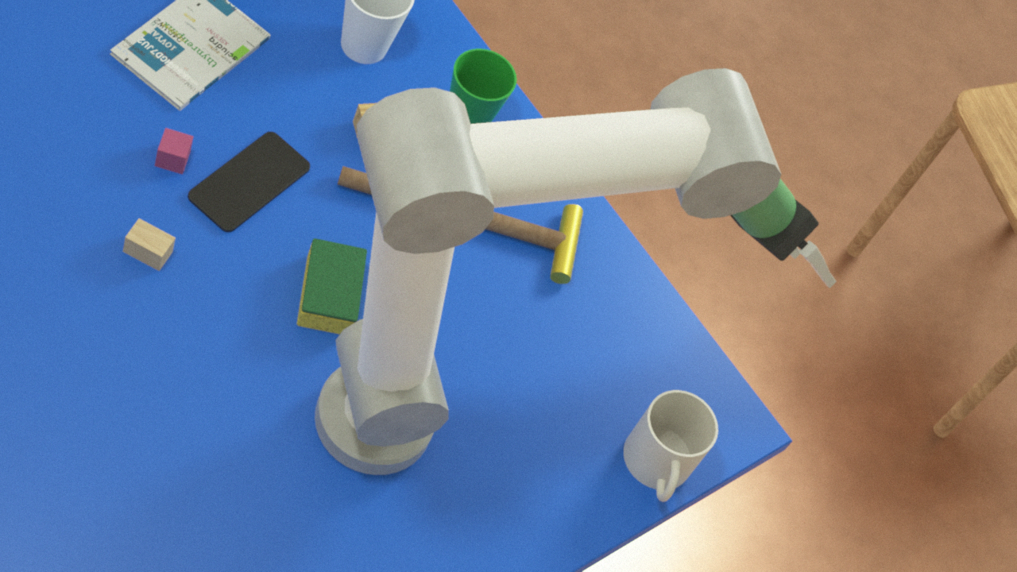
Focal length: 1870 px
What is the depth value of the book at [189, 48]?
Somewhere near 2.43 metres.
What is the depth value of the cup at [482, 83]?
About 2.49 metres from the camera.
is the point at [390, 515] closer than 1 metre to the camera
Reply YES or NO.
NO
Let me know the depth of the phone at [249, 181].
Maybe 2.35 metres.
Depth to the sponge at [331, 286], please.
Looks like 2.26 metres.
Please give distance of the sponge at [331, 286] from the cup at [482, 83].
It comes to 0.39 metres.
